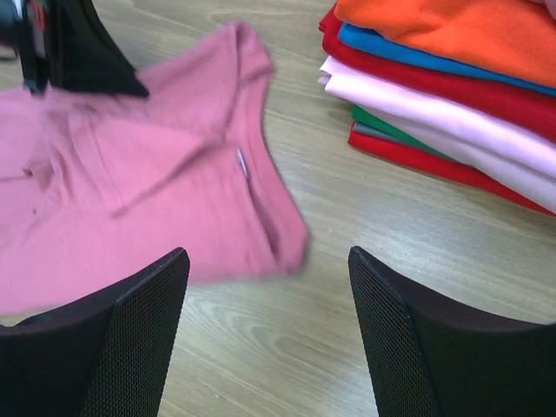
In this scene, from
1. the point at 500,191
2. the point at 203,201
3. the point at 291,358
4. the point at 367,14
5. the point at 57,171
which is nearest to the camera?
the point at 367,14

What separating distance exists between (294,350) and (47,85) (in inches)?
12.72

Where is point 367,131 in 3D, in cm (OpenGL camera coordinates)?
(7.3, 6.5, -28.3)

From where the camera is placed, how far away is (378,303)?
108mm

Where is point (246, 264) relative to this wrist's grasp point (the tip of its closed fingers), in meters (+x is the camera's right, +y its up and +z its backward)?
(-0.025, -0.030, -0.165)

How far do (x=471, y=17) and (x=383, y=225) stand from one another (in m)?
0.164

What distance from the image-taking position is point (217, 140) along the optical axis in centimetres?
34.0

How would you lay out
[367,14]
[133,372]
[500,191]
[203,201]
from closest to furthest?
[133,372] → [367,14] → [500,191] → [203,201]

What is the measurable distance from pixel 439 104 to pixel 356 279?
14.5cm

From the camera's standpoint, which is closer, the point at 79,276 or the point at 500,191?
the point at 500,191

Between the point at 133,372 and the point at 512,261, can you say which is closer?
the point at 133,372

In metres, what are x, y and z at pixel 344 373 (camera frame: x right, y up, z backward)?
(0.053, -0.136, -0.282)

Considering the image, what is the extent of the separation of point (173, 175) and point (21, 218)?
0.186m

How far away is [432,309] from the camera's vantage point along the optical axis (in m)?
0.080

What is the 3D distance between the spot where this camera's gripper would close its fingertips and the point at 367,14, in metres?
0.147

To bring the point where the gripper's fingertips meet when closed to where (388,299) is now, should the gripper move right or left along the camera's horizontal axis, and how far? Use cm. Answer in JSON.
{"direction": "right", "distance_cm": 3.7}

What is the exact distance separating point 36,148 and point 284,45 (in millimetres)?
301

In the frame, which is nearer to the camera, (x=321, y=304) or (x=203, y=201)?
(x=321, y=304)

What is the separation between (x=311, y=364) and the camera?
0.289 metres

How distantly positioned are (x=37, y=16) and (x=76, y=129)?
0.145 meters

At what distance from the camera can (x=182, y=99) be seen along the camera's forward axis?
0.356m

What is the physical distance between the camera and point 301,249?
30.4cm

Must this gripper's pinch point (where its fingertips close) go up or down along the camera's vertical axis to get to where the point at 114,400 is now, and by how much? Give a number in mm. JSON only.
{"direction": "down", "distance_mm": 28}

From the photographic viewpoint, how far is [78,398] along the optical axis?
71 mm

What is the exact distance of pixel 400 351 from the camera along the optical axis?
8.8 centimetres

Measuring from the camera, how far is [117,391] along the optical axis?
0.283ft

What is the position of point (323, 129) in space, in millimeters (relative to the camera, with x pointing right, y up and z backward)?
(40, 75, -318)
